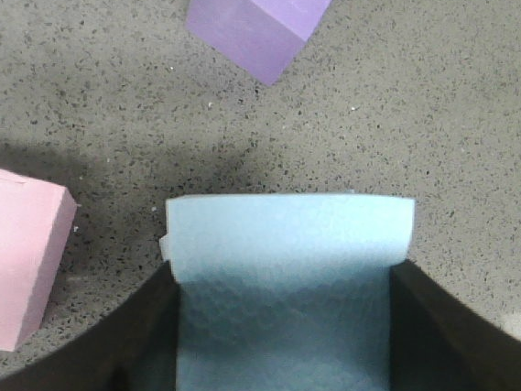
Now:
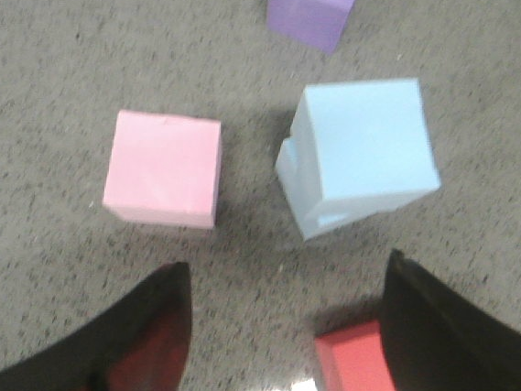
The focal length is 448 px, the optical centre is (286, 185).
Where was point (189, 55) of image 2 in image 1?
[56, 44]
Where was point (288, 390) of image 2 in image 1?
out of view
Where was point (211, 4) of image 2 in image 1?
out of view
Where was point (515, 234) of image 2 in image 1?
hidden
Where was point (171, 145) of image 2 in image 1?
out of view
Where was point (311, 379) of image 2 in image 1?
out of view
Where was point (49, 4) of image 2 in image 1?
out of view
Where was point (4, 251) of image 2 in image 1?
out of view
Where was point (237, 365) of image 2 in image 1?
out of view
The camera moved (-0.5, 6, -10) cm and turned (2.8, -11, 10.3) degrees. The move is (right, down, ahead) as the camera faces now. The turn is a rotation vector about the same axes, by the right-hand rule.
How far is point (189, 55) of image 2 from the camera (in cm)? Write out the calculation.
Match in image 1: (56, 44)
Lens distortion: small
Without the rotation = (56, 44) rotated by (-2.8, 11, -10.3) degrees = (140, 110)
Shift in y = 110 - 55 = 55 px
Pixels from centre = 110 - 185 = -75 px
Depth = (focal length * move down - pixels from centre * move ahead) / shift = (448 * 6 - (-75) * (-10)) / 55 = (2688 - 750) / 55 = 1938 / 55 = 35.2 cm
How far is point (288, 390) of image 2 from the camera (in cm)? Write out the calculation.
Match in image 1: out of view, so can't triangulate
Depth ~ 30.1 cm
